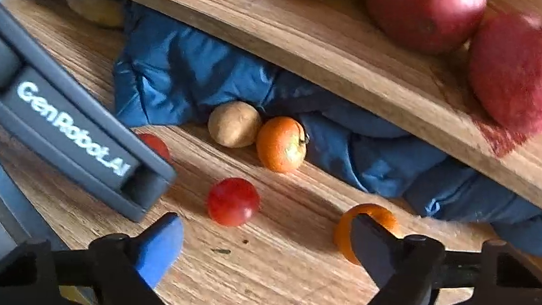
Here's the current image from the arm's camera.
Question: Could you estimate how far the crumpled dark blue cloth is from the camera? Reply in plain English.
Answer: The crumpled dark blue cloth is at a depth of 7.9in.

Question: How much is the width of the kiwi? Reply in plain English.
Answer: The physical width of the kiwi comes out to 1.1in.

Question: Can you tell how far the wooden tray is from the camera? Reply in plain English.
Answer: The estimated depth of the wooden tray from the camera is 7.1in.

Question: Camera-wise, the yellowish fruit or the kiwi, which is closer? Reply in plain English.
Answer: Of the yellowish fruit and the kiwi, the one in front from the camera's view is the kiwi.

Question: How much distance lies between the wooden tray @ [311, 35] and the yellowish fruit @ [91, 3], point to point? Reply in plain English.
Answer: From the wooden tray to the yellowish fruit it is 7.0in.

